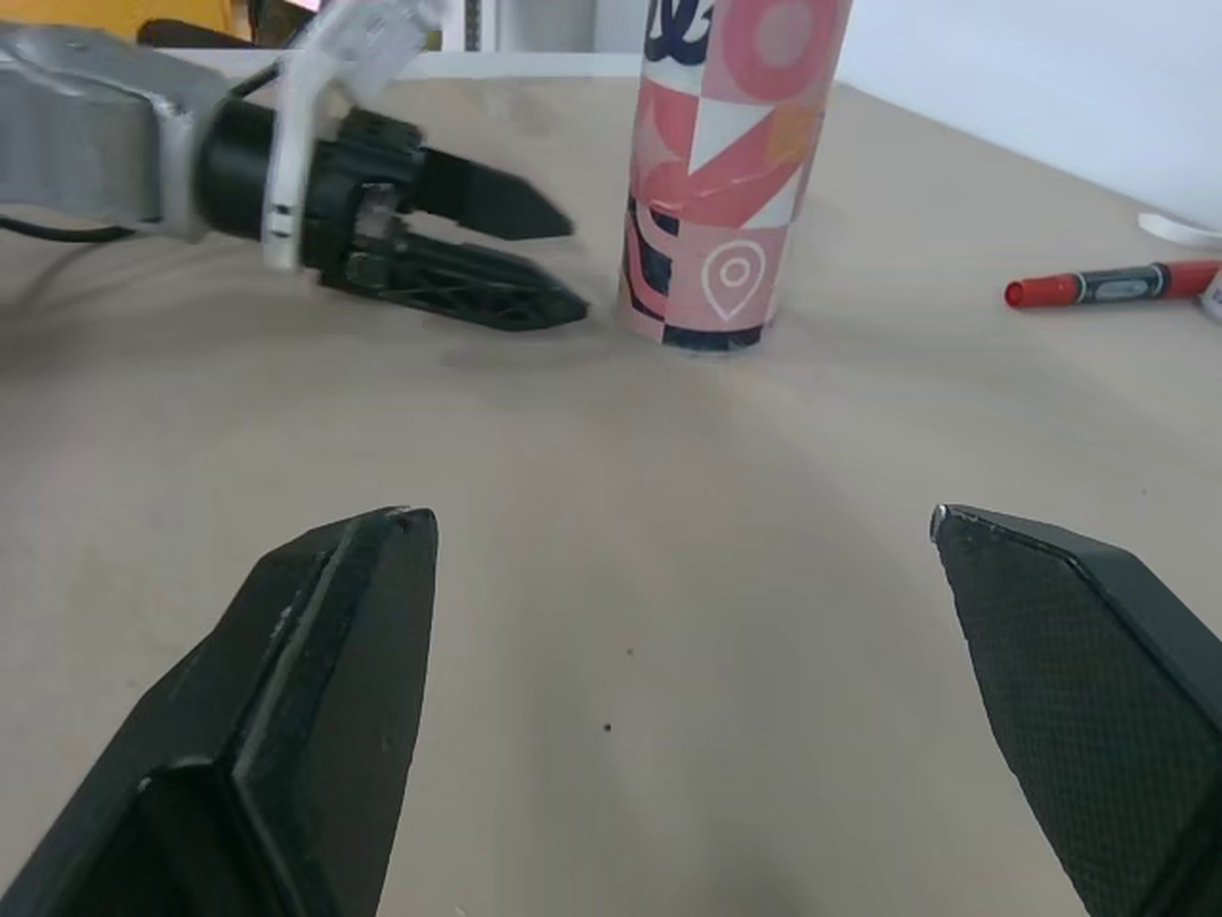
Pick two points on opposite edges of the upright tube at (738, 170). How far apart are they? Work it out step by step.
Physical size: about 6.5 cm
Opposite edges: (630, 158), (808, 179)
Size in pixels = sqrt((808 - 630)^2 + (179 - 158)^2) = 179 px
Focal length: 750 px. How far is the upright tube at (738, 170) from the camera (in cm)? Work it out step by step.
Depth = focal length * physical size / size in pixels = 750 * 6.5 / 179 = 27.2 cm
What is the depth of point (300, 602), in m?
0.067
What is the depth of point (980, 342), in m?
0.343
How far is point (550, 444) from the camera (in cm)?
24.3
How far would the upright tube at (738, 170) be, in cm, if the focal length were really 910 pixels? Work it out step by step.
Depth = focal length * physical size / size in pixels = 910 * 6.5 / 179 = 33.0 cm
